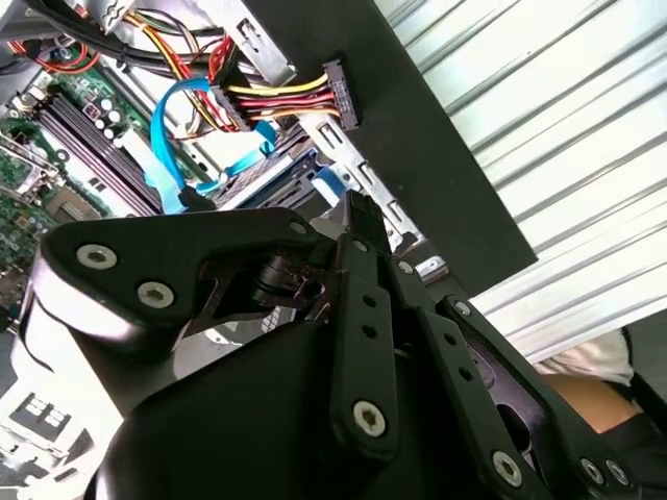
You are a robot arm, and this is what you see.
Question: is the camera less than 4 in away from the loose power plug at pixel <339, 93>
Answer: No

Question: Depth reading at pixel <270, 293> (inches)?
Answer: 4.4 in

Question: Identify whichever of pixel <187, 136> and pixel <491, 223> lies farther from the camera.
Answer: Pixel <187, 136>

Question: what is distance of pixel <579, 231> to the camera
Use inches.
Answer: 14.6 in

